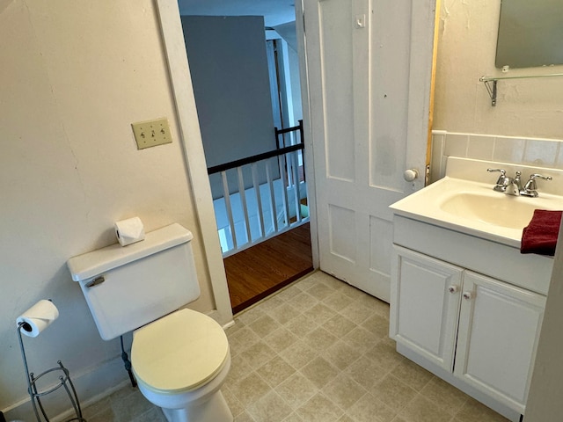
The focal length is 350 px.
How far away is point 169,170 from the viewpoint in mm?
1710

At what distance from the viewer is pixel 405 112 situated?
1697 millimetres

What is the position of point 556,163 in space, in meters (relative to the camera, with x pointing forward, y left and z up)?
(1.38, -1.08, 0.19)

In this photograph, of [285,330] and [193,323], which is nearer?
[193,323]

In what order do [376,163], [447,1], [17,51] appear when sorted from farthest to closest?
[376,163]
[447,1]
[17,51]

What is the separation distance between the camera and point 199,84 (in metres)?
3.96

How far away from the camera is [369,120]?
185 centimetres

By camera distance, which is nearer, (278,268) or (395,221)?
(395,221)

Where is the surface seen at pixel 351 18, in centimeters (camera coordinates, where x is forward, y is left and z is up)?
(175, -35, 97)

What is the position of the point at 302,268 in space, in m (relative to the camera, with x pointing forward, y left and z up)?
(2.65, -0.16, -0.44)

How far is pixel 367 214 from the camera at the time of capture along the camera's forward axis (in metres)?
2.05

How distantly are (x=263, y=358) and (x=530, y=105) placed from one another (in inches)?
66.5

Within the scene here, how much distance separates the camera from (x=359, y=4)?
5.55ft

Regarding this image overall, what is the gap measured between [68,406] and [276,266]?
1511mm

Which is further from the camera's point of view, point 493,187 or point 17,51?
point 493,187

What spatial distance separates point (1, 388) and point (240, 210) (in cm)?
343

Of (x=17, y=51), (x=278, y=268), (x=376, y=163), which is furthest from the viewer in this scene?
(x=278, y=268)

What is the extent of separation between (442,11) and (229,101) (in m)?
3.06

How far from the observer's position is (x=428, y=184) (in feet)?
5.83

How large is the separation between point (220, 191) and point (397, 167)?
3093 millimetres

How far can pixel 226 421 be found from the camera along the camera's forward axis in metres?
1.50

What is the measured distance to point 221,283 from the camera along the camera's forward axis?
2.03 metres

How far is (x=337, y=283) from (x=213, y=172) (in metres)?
1.18
